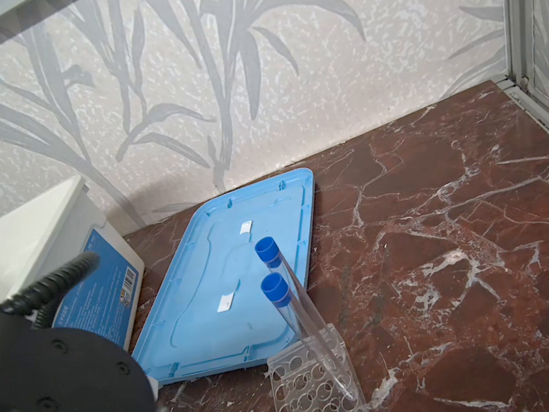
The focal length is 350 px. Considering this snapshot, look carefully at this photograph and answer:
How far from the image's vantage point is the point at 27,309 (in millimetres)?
154

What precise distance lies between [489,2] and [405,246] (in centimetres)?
43.0

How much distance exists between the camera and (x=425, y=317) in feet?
1.084

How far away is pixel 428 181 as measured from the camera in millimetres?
467

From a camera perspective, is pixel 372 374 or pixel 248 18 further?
pixel 248 18

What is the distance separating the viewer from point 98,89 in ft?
2.273

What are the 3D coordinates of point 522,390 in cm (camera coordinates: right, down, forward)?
(19.9, 13.9, 24.3)

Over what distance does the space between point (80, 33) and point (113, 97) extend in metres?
0.098

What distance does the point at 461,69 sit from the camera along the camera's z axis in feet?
1.982

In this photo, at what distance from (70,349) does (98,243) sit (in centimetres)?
45.8

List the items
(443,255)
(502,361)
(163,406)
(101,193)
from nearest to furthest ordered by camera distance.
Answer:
1. (502,361)
2. (443,255)
3. (163,406)
4. (101,193)

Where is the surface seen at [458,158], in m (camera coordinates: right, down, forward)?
(0.263, -0.064, 0.468)

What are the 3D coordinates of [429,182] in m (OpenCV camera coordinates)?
(0.218, -0.030, 0.464)

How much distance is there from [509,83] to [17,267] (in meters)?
0.867

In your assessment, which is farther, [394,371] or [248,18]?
[248,18]

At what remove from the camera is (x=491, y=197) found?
39.2cm

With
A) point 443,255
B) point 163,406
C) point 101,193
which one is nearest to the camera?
point 443,255

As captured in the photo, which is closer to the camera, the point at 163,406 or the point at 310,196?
the point at 163,406

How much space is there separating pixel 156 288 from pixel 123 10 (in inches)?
16.07

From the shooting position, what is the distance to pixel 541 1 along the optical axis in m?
0.484

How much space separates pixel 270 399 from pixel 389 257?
0.198 meters

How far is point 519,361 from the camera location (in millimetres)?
258

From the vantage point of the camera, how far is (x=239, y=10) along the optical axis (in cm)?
60.0
